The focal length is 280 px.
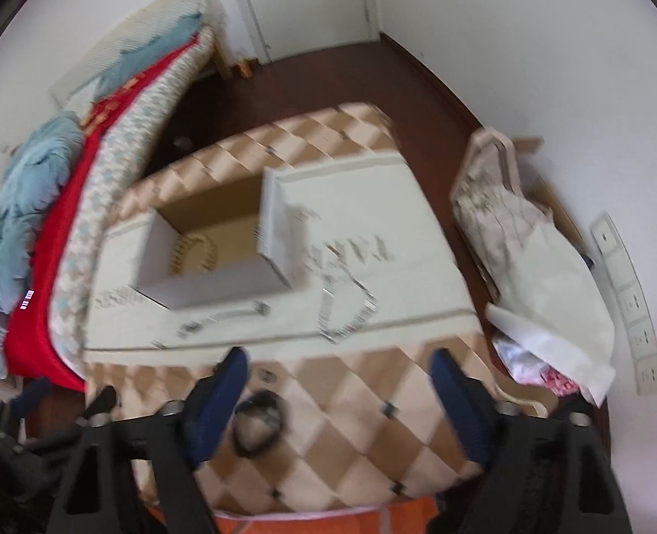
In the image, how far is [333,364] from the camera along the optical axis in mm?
259

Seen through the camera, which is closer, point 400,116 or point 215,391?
point 215,391

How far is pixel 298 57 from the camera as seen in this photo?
5.294ft

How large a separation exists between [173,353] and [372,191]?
12.72 inches

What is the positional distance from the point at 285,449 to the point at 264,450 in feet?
0.074

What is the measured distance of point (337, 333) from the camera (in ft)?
0.891

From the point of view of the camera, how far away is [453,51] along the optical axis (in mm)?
826

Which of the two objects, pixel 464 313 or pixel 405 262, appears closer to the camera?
pixel 464 313

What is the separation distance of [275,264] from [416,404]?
187mm

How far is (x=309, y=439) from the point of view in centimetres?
22.9

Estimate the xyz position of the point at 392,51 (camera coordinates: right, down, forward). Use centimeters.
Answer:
(42.4, -151.0, 146.4)

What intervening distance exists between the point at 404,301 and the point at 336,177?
0.194m

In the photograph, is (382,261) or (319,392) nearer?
(319,392)

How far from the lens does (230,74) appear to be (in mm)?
1653

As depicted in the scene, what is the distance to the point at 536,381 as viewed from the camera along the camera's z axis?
0.456 m

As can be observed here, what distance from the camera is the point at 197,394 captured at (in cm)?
8.2

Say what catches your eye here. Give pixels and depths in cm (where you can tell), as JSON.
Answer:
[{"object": "power strip", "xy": [624, 304]}, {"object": "open cardboard box", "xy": [214, 287], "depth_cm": 28.0}, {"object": "black band", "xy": [256, 423]}, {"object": "bed", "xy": [48, 224]}, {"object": "cloth-covered table", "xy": [376, 376], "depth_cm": 24.6}, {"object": "thin silver chain", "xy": [224, 316]}]

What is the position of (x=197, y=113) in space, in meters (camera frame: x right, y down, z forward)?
(-0.863, -1.007, 1.473)
